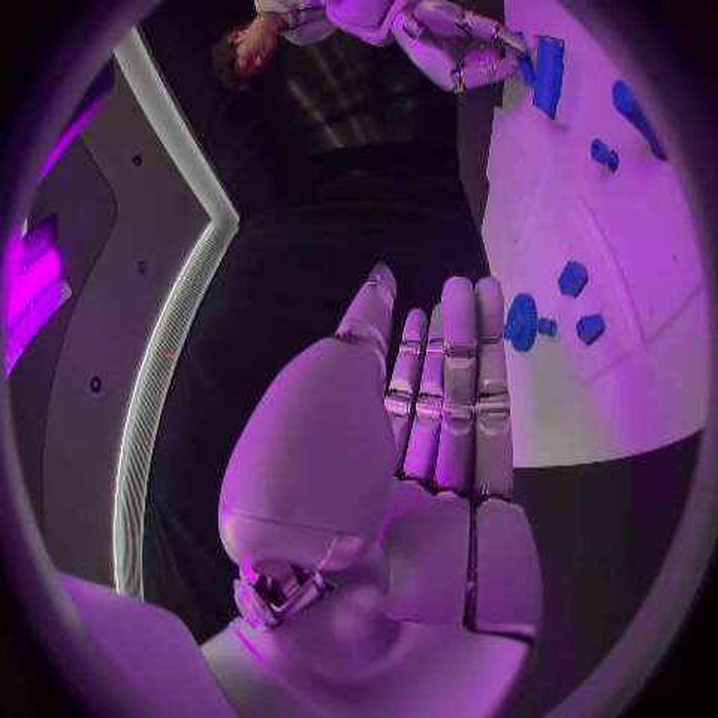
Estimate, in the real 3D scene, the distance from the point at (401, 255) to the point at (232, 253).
approximately 99.7 cm
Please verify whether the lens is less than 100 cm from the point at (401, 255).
yes
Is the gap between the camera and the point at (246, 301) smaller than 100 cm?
yes
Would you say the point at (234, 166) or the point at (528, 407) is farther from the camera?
the point at (234, 166)
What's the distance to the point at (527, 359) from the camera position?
approximately 19.3 cm
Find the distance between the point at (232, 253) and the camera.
approximately 101.6 cm
